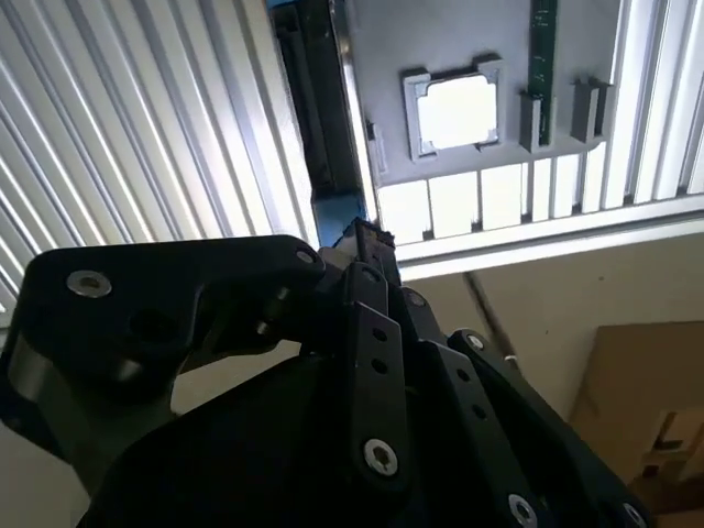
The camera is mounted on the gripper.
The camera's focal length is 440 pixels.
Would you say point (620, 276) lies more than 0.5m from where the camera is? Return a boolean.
True
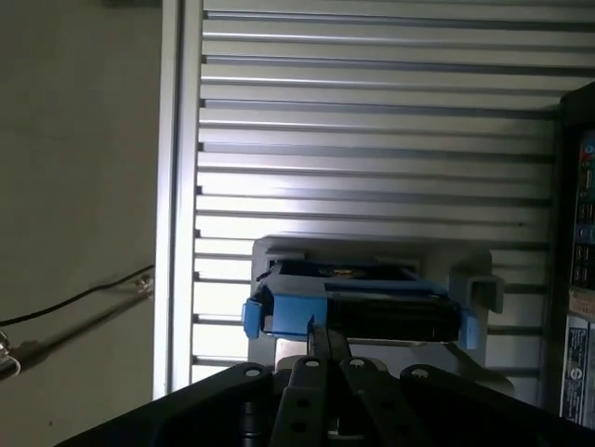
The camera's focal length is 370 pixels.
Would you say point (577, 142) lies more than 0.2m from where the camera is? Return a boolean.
True
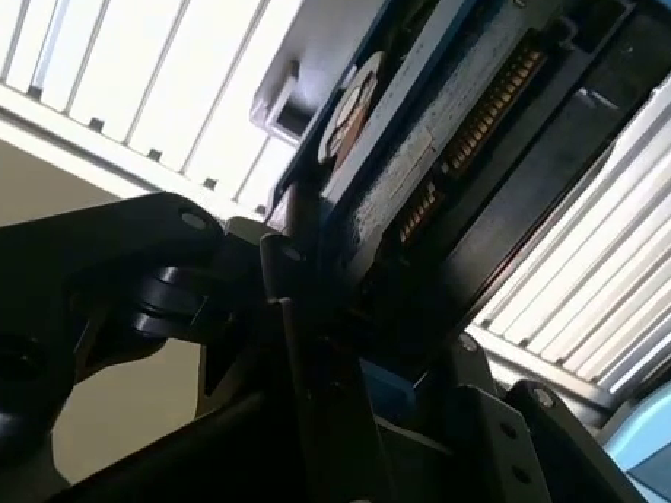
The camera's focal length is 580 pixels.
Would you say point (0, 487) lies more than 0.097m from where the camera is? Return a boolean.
False
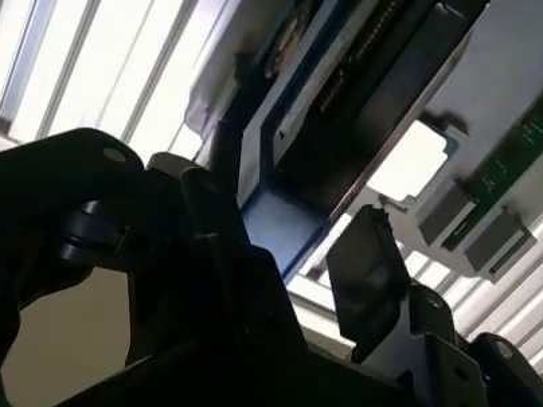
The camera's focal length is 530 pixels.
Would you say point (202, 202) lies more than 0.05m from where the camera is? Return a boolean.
True
